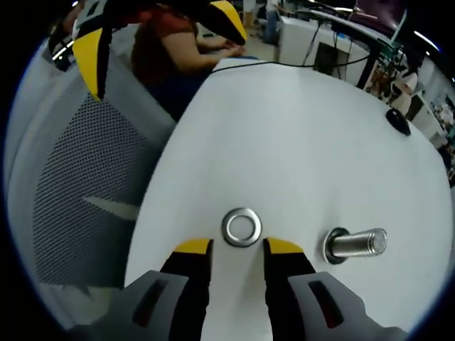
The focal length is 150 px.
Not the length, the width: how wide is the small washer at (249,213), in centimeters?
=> 3.5 cm.
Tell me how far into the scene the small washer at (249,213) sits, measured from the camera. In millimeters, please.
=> 131 mm.
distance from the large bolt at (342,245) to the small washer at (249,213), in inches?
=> 3.4 in.
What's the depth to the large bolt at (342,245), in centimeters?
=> 8.6 cm.
